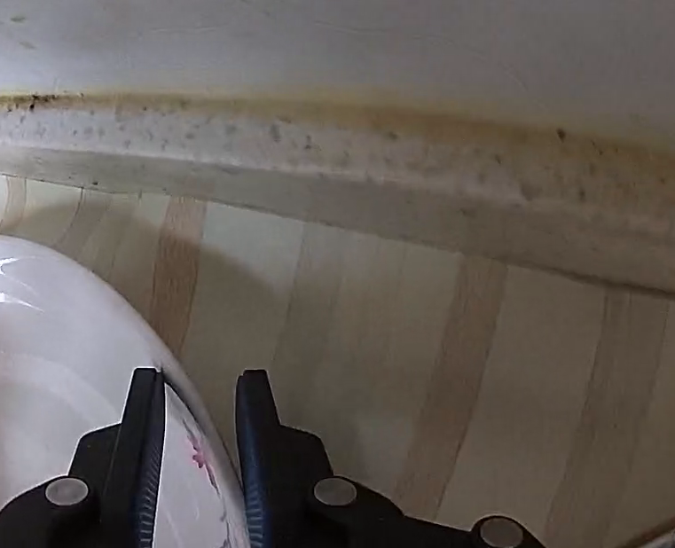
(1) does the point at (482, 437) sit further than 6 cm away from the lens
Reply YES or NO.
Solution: YES.
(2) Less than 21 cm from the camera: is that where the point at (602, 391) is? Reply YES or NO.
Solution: YES.
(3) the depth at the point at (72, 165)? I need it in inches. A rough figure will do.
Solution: Approximately 6 in.
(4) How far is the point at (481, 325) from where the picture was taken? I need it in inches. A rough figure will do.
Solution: Approximately 5 in.
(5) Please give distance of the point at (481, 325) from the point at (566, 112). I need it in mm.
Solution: Approximately 62 mm.
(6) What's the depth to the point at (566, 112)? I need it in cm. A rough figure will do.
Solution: Approximately 9 cm.
